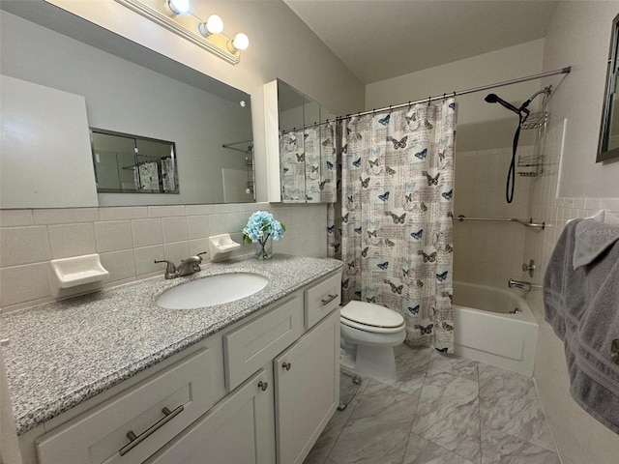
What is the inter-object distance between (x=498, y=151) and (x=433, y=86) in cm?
85

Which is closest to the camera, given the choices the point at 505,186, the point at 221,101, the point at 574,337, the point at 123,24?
the point at 574,337

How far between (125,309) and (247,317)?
1.13 ft

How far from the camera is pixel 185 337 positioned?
1.87 ft

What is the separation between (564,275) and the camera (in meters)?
0.83

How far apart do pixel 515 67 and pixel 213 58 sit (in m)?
2.42

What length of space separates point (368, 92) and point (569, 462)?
303 centimetres

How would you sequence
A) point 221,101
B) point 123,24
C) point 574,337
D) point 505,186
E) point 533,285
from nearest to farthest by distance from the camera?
point 574,337
point 123,24
point 221,101
point 533,285
point 505,186

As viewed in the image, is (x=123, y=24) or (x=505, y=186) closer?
(x=123, y=24)

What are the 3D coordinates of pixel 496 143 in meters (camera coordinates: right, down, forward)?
(1.68, -0.80, 2.28)

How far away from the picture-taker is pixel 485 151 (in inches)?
92.3

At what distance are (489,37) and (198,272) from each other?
2664 mm

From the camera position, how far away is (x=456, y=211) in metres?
2.52

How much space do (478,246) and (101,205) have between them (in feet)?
9.34

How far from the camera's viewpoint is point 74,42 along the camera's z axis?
81cm

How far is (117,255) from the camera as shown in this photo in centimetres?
91

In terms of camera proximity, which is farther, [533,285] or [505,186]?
[505,186]

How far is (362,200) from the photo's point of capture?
79.4 inches

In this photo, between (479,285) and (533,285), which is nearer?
(533,285)

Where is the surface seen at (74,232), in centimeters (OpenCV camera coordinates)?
(-75, 0, 81)

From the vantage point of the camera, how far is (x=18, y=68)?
702 millimetres

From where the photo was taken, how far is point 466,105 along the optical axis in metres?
2.35

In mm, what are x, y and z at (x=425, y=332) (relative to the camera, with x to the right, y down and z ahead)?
(871, 754, 1911)
